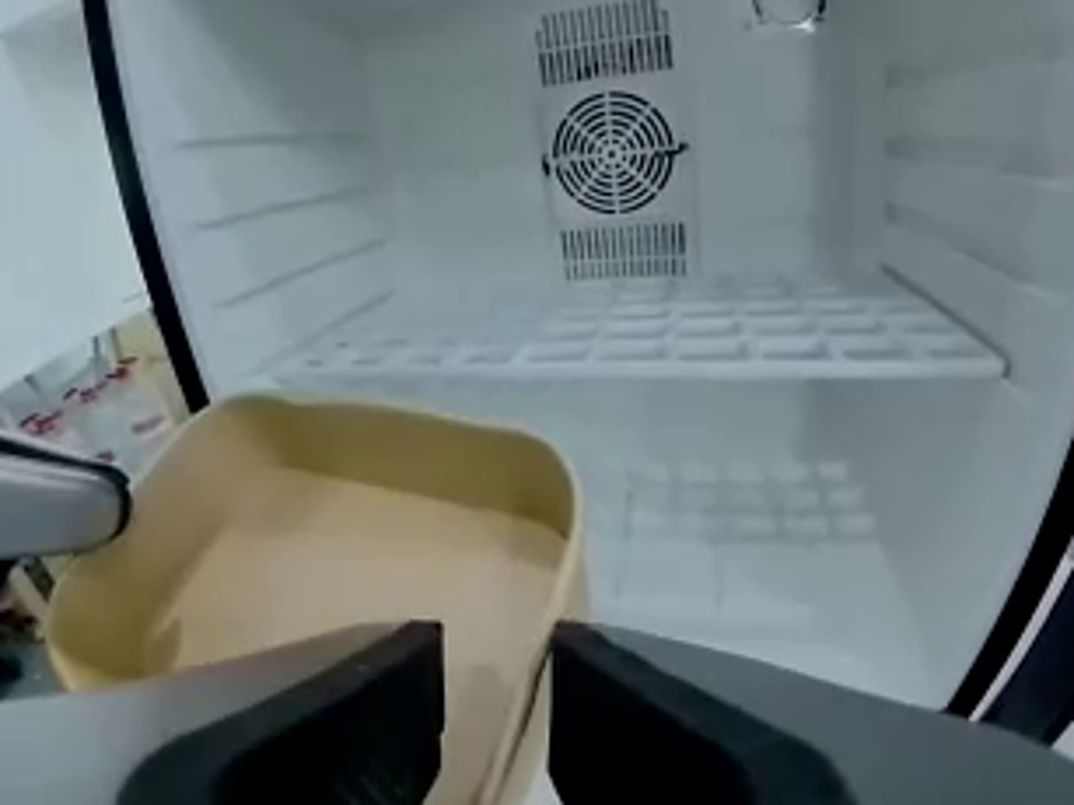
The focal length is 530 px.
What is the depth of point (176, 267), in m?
0.229
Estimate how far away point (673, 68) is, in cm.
30.7
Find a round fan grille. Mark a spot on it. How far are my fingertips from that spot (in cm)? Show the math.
Where the fingertips would meet: at (462, 616), depth: about 10.7 cm
Round fan grille: at (603, 148), depth: about 33.1 cm
Ahead = object depth - fingertip depth = 33.1 - 10.7 = 22.4 cm
Right of the fingertips: about 7.8 cm
Down from the fingertips: about -19.8 cm
Straight-line distance = sqrt(ahead^2 + right^2 + down^2) = sqrt(22.4^2 + 7.8^2 + (-19.8)^2) = 30.9 cm
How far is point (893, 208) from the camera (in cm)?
26.7
